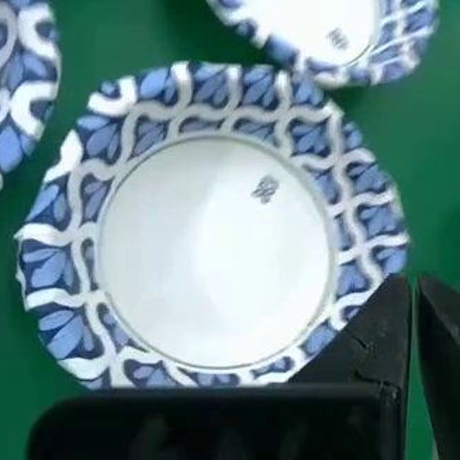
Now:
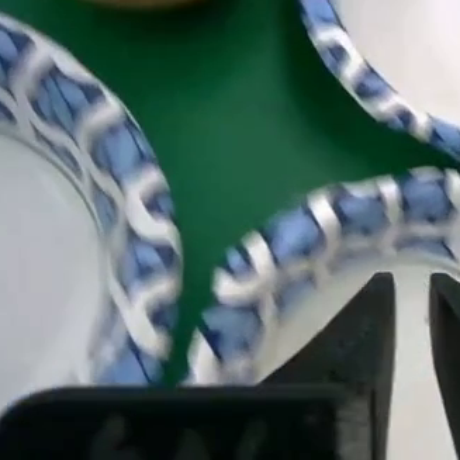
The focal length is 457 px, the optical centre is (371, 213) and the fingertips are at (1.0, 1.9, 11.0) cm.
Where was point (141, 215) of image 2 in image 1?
[32, 36]
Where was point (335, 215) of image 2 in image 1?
[190, 78]
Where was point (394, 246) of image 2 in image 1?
[231, 123]
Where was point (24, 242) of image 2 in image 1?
out of view
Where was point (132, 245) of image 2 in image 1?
[19, 57]
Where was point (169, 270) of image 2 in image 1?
[52, 80]
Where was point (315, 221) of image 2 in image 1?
[174, 77]
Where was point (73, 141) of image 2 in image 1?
out of view
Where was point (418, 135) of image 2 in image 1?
[256, 41]
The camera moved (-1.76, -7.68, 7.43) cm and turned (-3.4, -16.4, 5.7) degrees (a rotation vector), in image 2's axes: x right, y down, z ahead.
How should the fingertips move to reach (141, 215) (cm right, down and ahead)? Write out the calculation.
In image 1: (32, 36)
Lens distortion: small
With the camera's turn undone = (32, 36) rotated by (3.4, 16.4, -5.7) degrees = (184, 58)
Shift in y = 58 − 215 = -157 px
Pixels from centre = 58 − 213 = -155 px
Depth = (focal length × move down − pixels from centre × move ahead) ÷ shift = (457 × (-7.68) − (-155) × 7.43) ÷ (-157) = (-3509.76 − (-1151.65)) ÷ (-157) = -2358.11 ÷ (-157) = 15.0 cm
Right of the camera = (x − centre x) × depth ÷ focal length = (141 − 371) × 15.0 ÷ 457 = -7.5 cm
Down from the camera = (y − centre y) × depth ÷ focal length = (215 − 213) × 15.0 ÷ 457 = 0.1 cm
Offset = (right, down, depth) − fingertips = (-7.5, 0.1, 15.0) − (1.0, 1.9, 11.0) = (-8.5, -1.8, 4.0) cm
Between the fingers? no
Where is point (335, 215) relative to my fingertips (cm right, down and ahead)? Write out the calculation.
In image 1: (190, 78)
Lens distortion: small
With the camera's turn undone = (190, 78) rotated by (3.4, 16.4, -5.7) degrees = (315, 70)
Shift in y = 70 − 215 = -145 px
Pixels from centre = 70 − 213 = -143 px
Depth = (focal length × move down − pixels from centre × move ahead) ÷ shift = (457 × (-7.68) − (-143) × 7.43) ÷ (-145) = (-3509.76 − (-1062.49)) ÷ (-145) = -2447.27 ÷ (-145) = 16.9 cm
Right of the camera = (x − centre x) × depth ÷ focal length = (335 − 371) × 16.9 ÷ 457 = -1.3 cm
Down from the camera = (y − centre y) × depth ÷ focal length = (215 − 213) × 16.9 ÷ 457 = 0.1 cm
Offset = (right, down, depth) − fingertips = (-1.3, 0.1, 16.9) − (1.0, 1.9, 11.0) = (-2.3, -1.8, 5.9) cm
Between the fingers? no
